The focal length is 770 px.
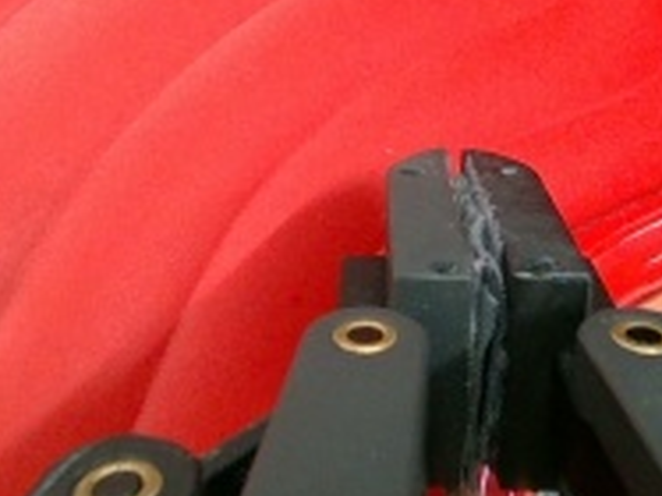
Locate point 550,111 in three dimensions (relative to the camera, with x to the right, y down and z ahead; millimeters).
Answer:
(43, -27, 146)

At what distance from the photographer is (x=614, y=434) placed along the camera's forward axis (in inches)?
2.55

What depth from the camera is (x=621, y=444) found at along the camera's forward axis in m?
0.063

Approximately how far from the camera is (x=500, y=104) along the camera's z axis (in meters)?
0.144

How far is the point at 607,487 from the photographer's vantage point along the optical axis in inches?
2.87

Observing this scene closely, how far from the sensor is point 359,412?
0.206 feet

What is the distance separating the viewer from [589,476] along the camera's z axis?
76mm

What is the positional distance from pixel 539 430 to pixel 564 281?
18mm

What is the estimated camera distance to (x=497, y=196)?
0.095 m

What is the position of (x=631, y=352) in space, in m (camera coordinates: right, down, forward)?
(0.027, 0.009, 0.068)

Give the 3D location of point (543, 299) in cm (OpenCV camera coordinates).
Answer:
(2.2, 0.5, 7.7)

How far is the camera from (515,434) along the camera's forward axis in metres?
0.084

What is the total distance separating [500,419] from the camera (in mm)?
84
